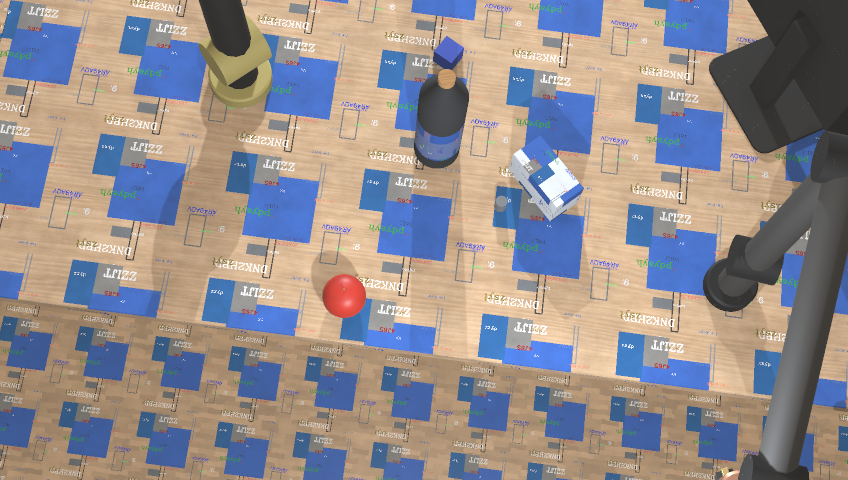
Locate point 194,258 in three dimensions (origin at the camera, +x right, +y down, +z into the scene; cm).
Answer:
(-42.4, 3.4, 234.8)

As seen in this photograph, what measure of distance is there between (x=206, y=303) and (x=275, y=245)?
6.55 inches

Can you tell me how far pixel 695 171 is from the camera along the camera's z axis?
2.449 metres

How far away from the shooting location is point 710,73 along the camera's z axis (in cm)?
251.3

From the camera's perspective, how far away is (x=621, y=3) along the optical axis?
100.66 inches

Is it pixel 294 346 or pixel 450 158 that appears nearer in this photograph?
pixel 450 158

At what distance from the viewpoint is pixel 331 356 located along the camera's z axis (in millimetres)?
3129

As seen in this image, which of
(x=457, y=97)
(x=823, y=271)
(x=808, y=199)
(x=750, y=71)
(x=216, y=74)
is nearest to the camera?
(x=823, y=271)

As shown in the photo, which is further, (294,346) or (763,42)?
(294,346)

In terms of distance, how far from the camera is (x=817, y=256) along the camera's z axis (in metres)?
1.773

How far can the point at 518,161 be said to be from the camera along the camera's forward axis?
7.727 ft

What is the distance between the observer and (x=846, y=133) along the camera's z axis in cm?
228.1

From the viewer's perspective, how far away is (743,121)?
2476 millimetres

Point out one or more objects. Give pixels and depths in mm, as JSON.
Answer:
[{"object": "monitor", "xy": [797, 56], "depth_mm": 2281}, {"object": "box", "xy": [545, 178], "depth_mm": 2343}]

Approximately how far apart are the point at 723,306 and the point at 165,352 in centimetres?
142.5

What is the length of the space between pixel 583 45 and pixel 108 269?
1017 mm

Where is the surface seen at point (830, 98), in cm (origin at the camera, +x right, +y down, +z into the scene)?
(73.2, -25.5, 228.5)

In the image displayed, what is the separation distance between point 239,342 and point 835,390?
1452 mm
